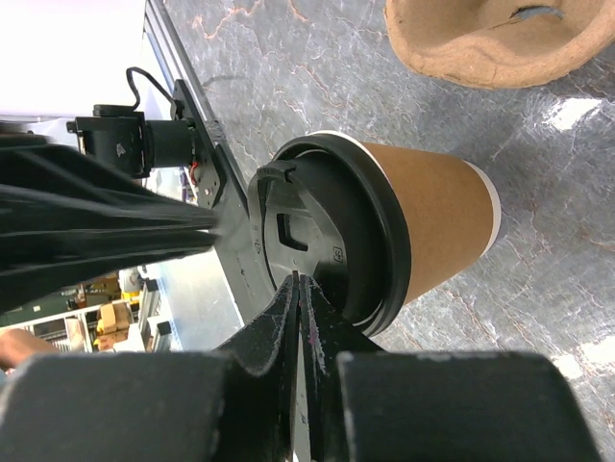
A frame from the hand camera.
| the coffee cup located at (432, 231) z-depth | 6 inches |
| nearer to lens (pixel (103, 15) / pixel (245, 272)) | pixel (245, 272) |
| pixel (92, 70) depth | 28 inches |
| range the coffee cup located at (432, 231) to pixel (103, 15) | 29 inches |
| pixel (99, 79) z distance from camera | 28 inches |
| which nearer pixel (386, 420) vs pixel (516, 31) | pixel (386, 420) |
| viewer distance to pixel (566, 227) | 7 inches |
